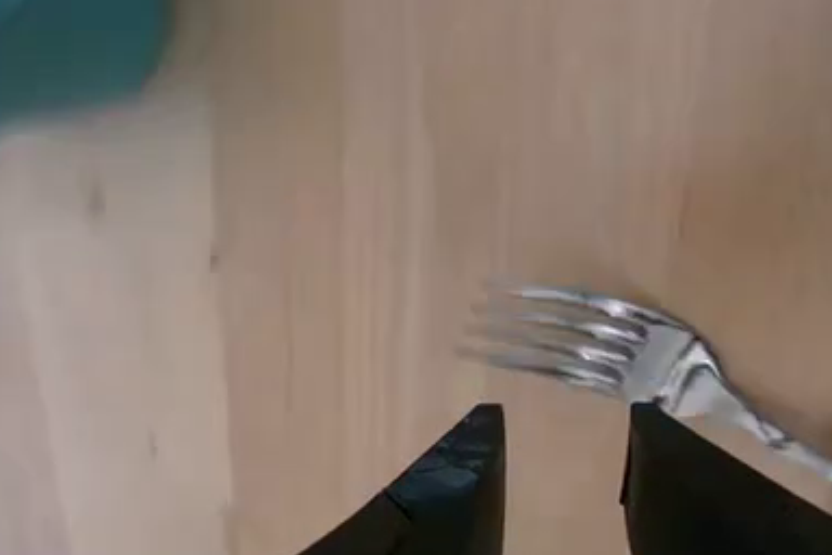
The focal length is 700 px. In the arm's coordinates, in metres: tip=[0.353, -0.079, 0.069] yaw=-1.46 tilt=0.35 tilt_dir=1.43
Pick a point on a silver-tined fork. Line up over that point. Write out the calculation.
Silver-tined fork: pixel (577, 337)
Spot straight below the gripper: (631, 326)
Offset right in the image ≈ -0.014 m
Offset up in the image ≈ -0.005 m
Image right, in the arm's axes = (cos(yaw), sin(yaw)) = (cos(-1.46), sin(-1.46)) = (0.111, -0.994)
Image up, in the arm's axes = (-sin(yaw), cos(yaw)) = (0.994, 0.111)
Move = offset right · image right + offset up · image up = -0.014 · (0.111, -0.994) + (-0.005) · (0.994, 0.111) = (-0.007, 0.013) m
Goal = tip + move = (0.353, -0.079) + (-0.007, 0.013) = (0.346, -0.066) m
Distance to move = √((-0.007)² + 0.013²) = 0.015 m
Lined up already (within 0.02 m)? 0.015 < 0.02, so yes
